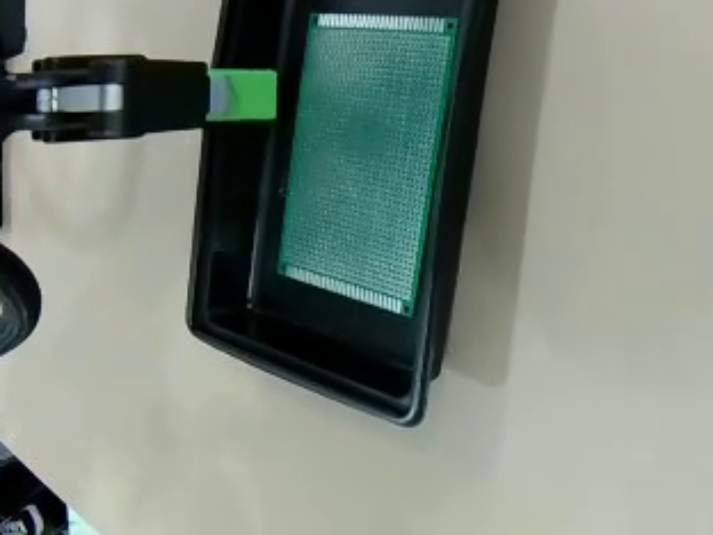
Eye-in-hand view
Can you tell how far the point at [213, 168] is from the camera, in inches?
About 14.7 inches.
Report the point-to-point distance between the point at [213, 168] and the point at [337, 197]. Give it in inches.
About 2.4 inches.
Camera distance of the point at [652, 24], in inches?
About 9.8 inches.
